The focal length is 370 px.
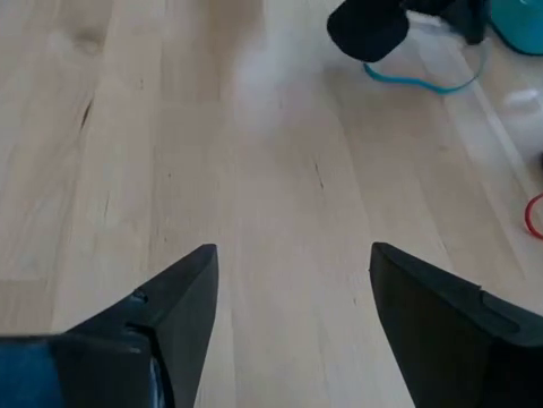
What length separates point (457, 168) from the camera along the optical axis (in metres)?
0.28

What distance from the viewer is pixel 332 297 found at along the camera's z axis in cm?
21.7

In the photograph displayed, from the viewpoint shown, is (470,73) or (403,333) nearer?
(403,333)

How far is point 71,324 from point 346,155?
20.9 centimetres

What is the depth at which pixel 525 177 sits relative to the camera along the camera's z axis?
289 mm

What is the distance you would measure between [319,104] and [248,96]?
0.06 meters

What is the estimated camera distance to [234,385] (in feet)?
0.61

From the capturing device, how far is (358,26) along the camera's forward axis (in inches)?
10.85

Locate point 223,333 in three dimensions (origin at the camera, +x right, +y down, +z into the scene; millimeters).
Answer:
(-26, 70, 197)

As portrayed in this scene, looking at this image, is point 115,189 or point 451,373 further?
point 115,189

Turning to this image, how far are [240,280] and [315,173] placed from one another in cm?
9.6

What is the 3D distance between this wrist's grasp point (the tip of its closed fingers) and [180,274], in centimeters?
3.9

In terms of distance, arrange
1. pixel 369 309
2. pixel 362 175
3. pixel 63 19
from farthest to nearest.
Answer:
1. pixel 63 19
2. pixel 362 175
3. pixel 369 309

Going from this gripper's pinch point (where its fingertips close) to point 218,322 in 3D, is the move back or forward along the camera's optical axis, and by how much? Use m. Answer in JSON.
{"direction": "forward", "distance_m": 0.091}

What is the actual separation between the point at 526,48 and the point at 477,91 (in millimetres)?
84

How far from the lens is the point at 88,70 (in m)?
0.29

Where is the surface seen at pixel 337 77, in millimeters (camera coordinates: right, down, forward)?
(57, -110, 323)

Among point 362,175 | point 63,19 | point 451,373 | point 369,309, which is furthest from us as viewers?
point 63,19

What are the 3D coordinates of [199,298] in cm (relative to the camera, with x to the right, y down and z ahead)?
(-1.6, 2.1, 8.2)

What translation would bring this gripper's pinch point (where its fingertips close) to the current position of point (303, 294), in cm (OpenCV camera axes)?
(1.3, 3.4, 10.6)

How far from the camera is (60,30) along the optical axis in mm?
312

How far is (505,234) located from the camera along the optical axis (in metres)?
0.26

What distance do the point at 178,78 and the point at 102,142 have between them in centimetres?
8.5

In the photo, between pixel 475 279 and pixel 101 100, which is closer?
pixel 475 279

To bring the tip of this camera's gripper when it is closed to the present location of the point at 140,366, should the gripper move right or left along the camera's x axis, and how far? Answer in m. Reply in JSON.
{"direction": "left", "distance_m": 0.025}

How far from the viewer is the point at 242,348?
7.67 inches

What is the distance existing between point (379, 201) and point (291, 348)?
119mm
